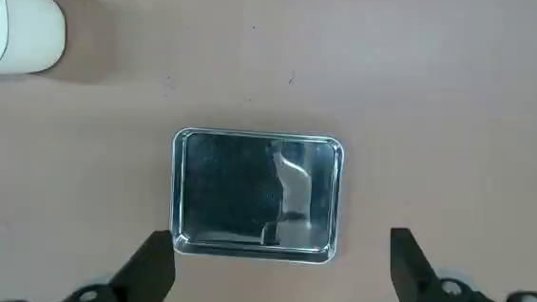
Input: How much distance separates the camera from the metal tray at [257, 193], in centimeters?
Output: 58.0 cm.
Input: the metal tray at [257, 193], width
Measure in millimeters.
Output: 263 mm.
